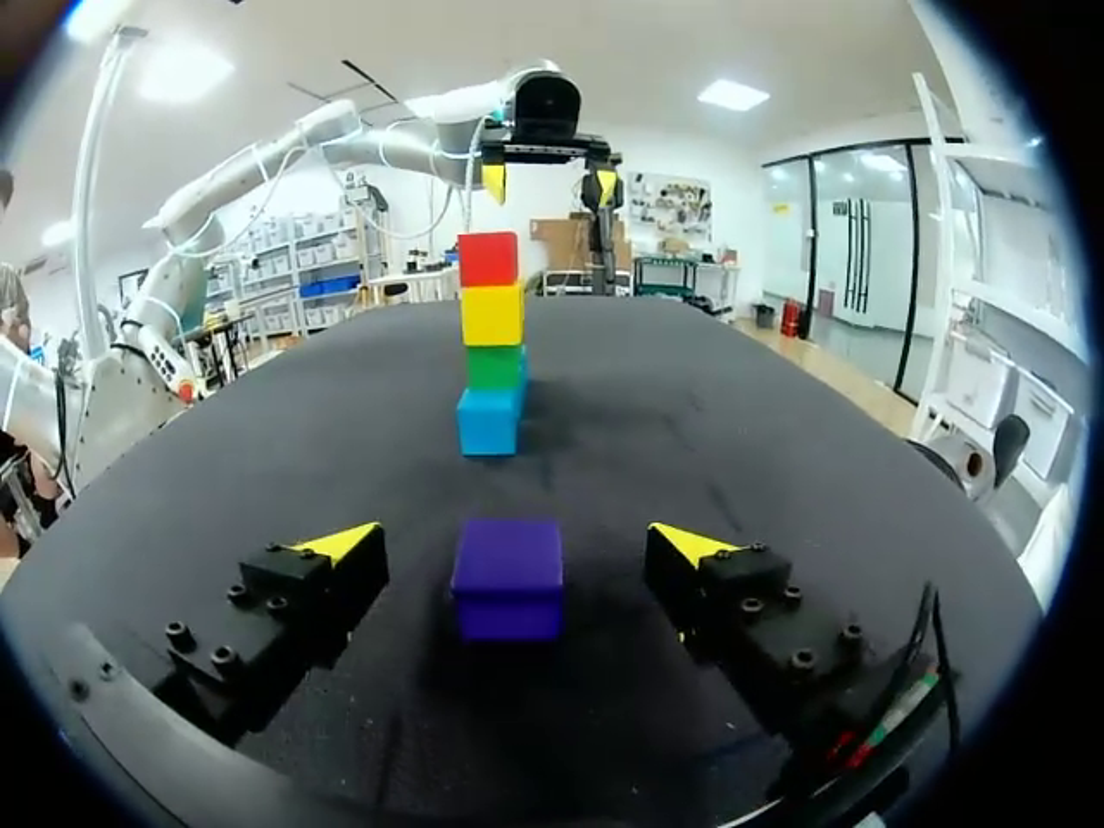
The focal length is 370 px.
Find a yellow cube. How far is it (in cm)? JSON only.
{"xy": [489, 309], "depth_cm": 18.4}
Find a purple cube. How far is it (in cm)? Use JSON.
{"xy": [508, 577], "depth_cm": 8.6}
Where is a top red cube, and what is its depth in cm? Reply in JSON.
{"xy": [489, 254], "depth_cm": 18.6}
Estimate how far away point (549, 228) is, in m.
3.847
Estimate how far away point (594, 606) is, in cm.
11.0
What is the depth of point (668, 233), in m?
4.031
